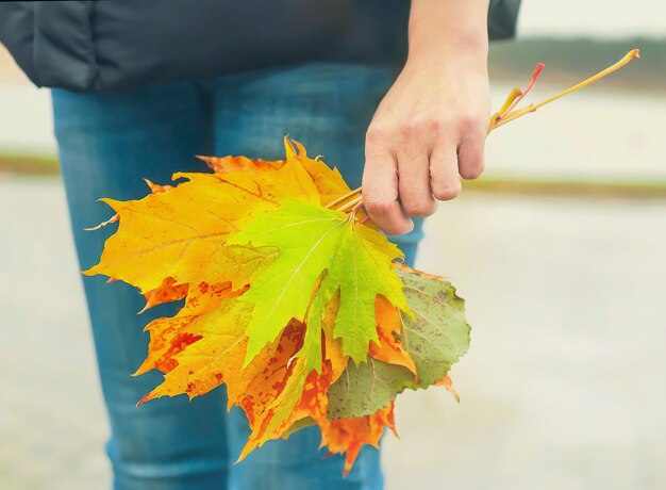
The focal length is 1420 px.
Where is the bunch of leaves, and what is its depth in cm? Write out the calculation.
Position in the image: (285, 296)
Edge pixels: (106, 202), (455, 394)
Apparent size = √((455 − 106)² + (394 − 202)²) = 398 px
Actual size ≈ 25.1 cm
Depth = focal length × actual size ÷ apparent size = 1420 × 25.1 ÷ 398 = 89.6 cm
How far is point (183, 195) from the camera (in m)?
0.890
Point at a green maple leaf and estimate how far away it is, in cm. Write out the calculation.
Position in the image: (318, 276)
Edge pixels: (233, 235), (405, 310)
Apparent size = √((405 − 233)² + (310 − 235)²) = 188 px
Actual size ≈ 11.6 cm
Depth = focal length × actual size ÷ apparent size = 1420 × 11.6 ÷ 188 = 87.6 cm
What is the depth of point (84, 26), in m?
0.995
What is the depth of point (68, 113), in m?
1.069
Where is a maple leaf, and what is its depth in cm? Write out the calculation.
Position in the image: (197, 229)
Edge pixels: (84, 272), (312, 182)
Apparent size = √((312 − 84)² + (272 − 182)²) = 245 px
Actual size ≈ 15.4 cm
Depth = focal length × actual size ÷ apparent size = 1420 × 15.4 ÷ 245 = 89.3 cm
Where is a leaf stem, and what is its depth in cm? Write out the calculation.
Position in the image: (503, 117)
Edge pixels: (327, 207), (637, 49)
Apparent size = √((637 − 327)² + (207 − 49)²) = 348 px
Actual size ≈ 21.8 cm
Depth = focal length × actual size ÷ apparent size = 1420 × 21.8 ÷ 348 = 89.0 cm
